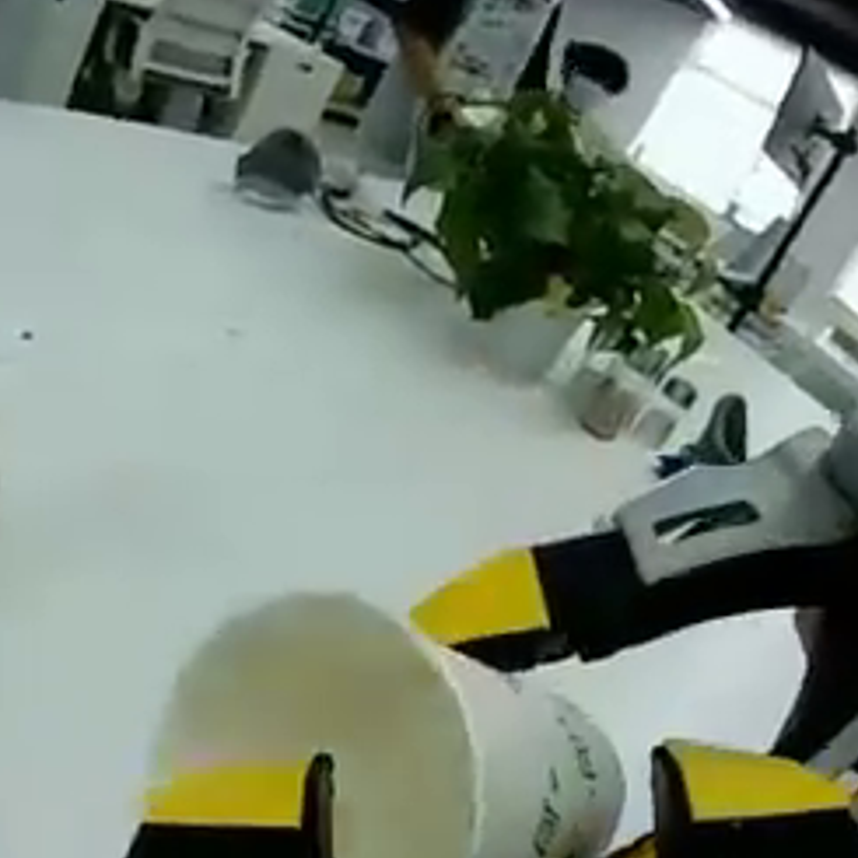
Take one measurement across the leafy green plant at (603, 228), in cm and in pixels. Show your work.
Physical size ≈ 33.5 cm
Endpoints: (432, 184), (703, 254)
Size in the image = √((703 - 432)² + (254 - 184)²) = 280 px
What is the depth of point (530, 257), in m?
0.81
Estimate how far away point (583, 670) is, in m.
0.50
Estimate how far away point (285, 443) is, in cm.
54.9
